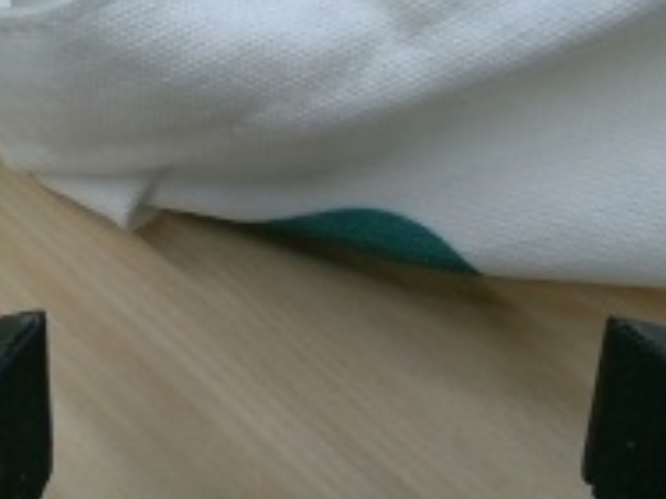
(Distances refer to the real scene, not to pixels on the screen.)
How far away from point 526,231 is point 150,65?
0.202ft

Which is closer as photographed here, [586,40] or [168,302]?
[586,40]

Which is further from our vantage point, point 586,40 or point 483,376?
point 483,376

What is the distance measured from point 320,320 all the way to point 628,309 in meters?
0.06

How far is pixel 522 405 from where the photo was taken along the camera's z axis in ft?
0.47

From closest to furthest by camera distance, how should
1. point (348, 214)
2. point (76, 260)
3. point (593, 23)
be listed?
point (593, 23), point (348, 214), point (76, 260)

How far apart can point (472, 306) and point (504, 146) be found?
0.04 m

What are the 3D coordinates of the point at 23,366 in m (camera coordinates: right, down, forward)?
(-0.034, 0.013, 0.082)

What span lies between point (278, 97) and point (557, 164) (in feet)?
0.14

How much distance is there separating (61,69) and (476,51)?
0.06 meters

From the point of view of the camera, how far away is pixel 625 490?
0.296 ft

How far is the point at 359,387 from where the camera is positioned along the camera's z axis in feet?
0.47

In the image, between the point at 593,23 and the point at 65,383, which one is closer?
the point at 593,23

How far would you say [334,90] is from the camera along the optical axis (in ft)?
0.35

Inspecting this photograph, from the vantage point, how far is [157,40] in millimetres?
101

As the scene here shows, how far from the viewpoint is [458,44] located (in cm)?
10.4

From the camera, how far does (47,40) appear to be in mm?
103

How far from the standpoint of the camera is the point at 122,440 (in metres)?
0.13

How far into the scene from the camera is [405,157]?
120 millimetres

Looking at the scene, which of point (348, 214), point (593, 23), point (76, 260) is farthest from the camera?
point (76, 260)

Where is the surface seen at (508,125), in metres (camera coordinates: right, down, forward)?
(0.025, -0.018, 0.116)

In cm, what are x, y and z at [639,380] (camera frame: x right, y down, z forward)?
(3.4, 1.5, 8.9)

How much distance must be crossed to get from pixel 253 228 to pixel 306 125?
0.05 meters
